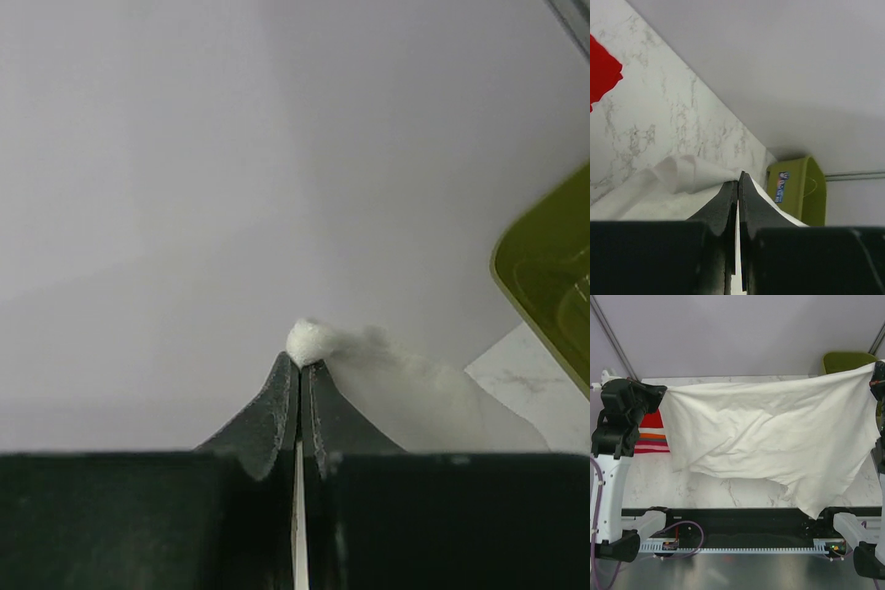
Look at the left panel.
**Question:** Give me the range from the camera to the small white tuft at (308,342). Reply in plain English.
**Answer:** Approximately 14.0 centimetres.

**Question:** If I'm looking through this camera, how far away is the spot at pixel (436,93)? Reply in plain English.
**Answer:** Roughly 55.0 centimetres from the viewpoint.

**Question:** Where along the depth axis is the spot at pixel (397,224), counting from the camera? Reply in plain English.
**Answer:** Around 63.7 centimetres.

**Question:** Compare the depth of the spot at pixel (247,65) and the spot at pixel (423,520); which is closer to the camera? Reply in plain English.
**Answer:** The spot at pixel (423,520) is in front.

**Question:** quick check: the spot at pixel (183,40) or the spot at pixel (93,401) closer to cam? Reply in plain English.
**Answer:** That would be the spot at pixel (183,40).

**Question:** What distance separates the spot at pixel (303,240) from the camera? Reply in plain English.
**Answer:** The depth is 64.1 centimetres.

